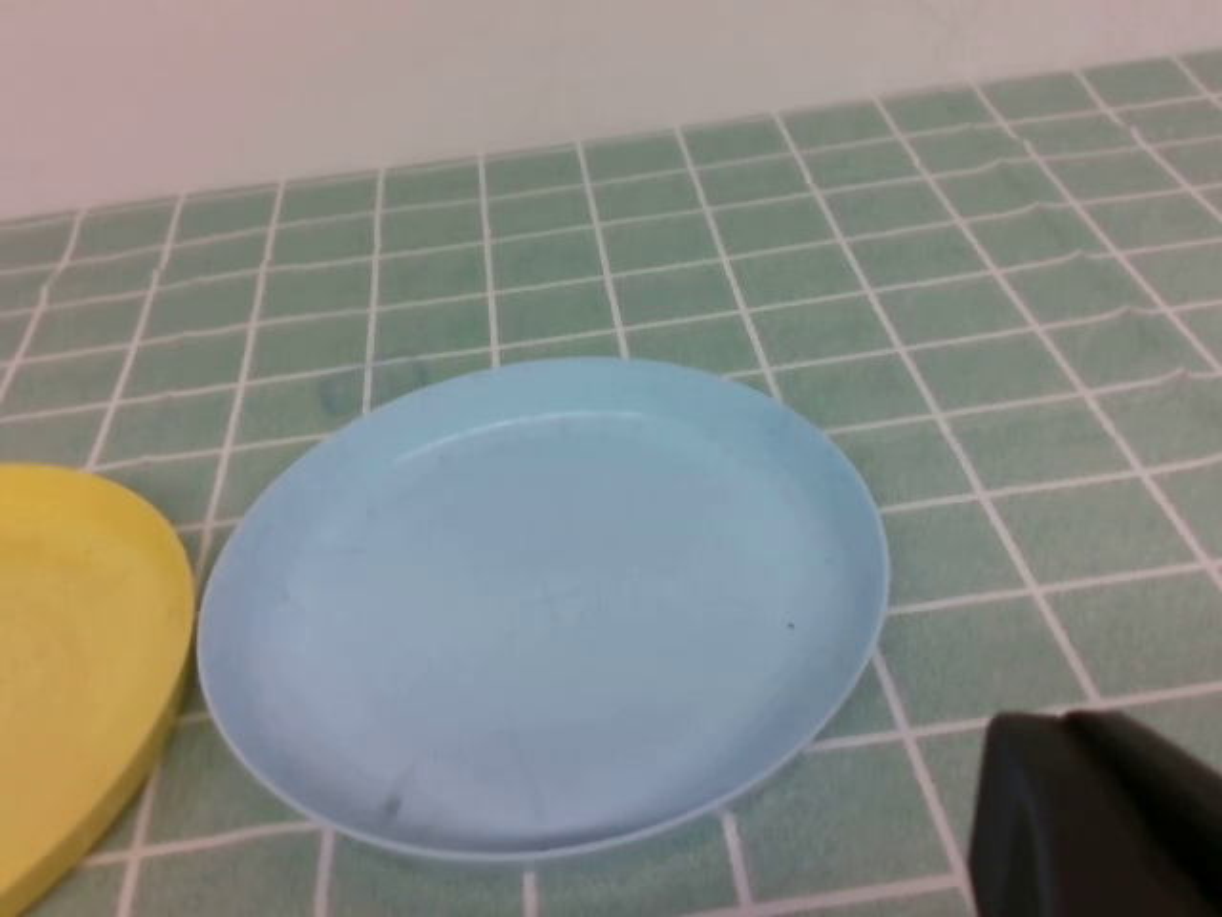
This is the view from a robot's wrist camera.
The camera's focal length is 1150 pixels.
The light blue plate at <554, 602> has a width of 7.5 in.
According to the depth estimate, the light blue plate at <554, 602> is 13.1 in from the camera.
